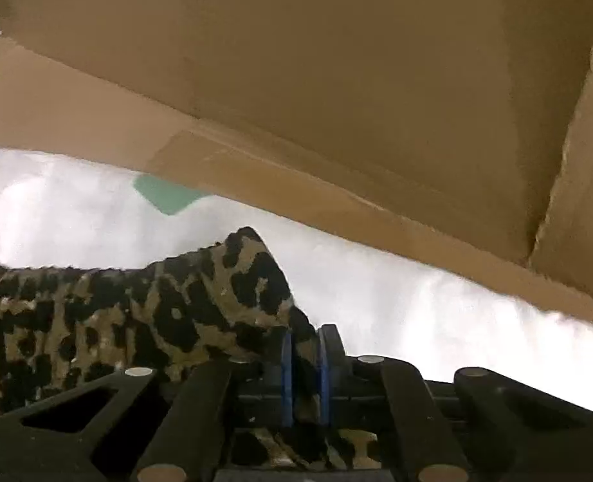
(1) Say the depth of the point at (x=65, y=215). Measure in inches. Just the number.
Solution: 8.7
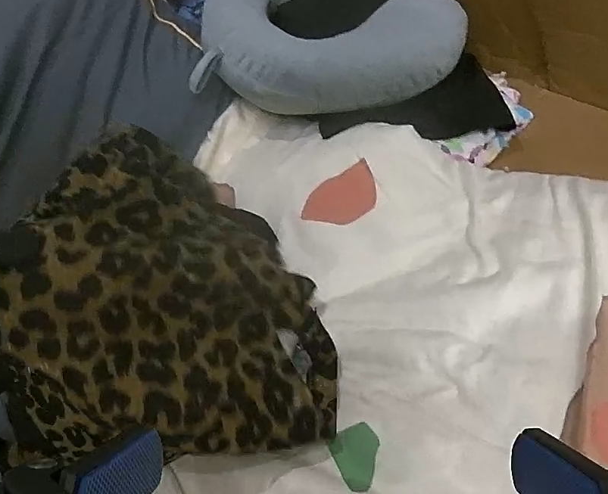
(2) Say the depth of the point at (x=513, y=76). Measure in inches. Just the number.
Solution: 23.0
